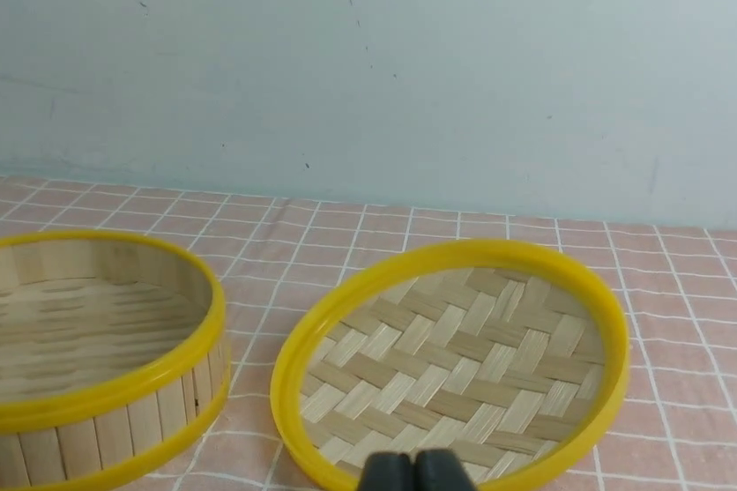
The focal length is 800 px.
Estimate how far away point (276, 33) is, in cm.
72.9
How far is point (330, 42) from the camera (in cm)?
72.7
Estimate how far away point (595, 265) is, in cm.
70.6
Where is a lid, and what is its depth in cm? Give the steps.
Pixel: (457, 352)
Endpoints: (276, 365), (626, 375)
Span in pixels = sqrt((626 - 276)**2 + (375 - 365)**2) = 350 px
Physical span ~ 22.0 cm
Distance = focal length * physical span / span in pixels = 800 * 22.0 / 350 = 50.3 cm
